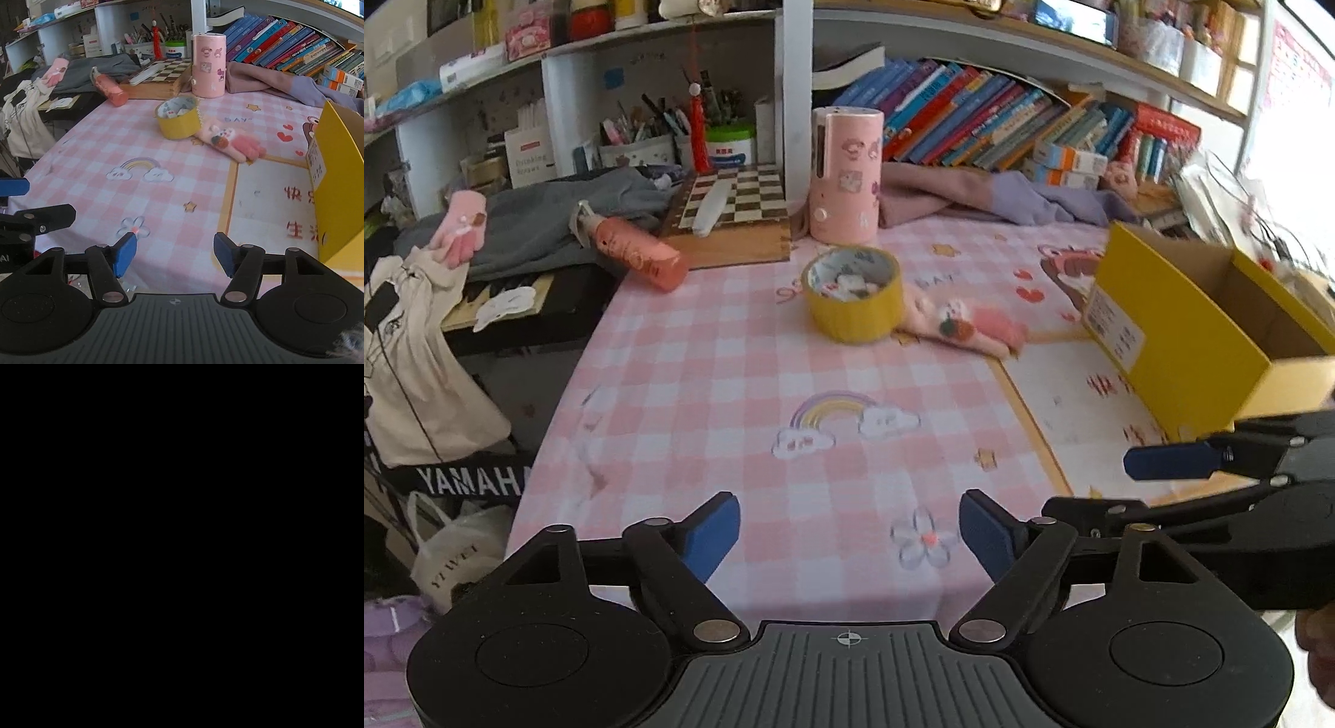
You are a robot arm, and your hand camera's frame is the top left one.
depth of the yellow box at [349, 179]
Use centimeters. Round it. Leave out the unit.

17

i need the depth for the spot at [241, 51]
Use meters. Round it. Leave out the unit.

0.59

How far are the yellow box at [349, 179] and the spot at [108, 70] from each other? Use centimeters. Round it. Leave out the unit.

61

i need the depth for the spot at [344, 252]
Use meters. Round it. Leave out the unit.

0.16

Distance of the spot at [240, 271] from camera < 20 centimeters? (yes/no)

yes

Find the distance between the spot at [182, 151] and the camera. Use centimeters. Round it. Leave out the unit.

35

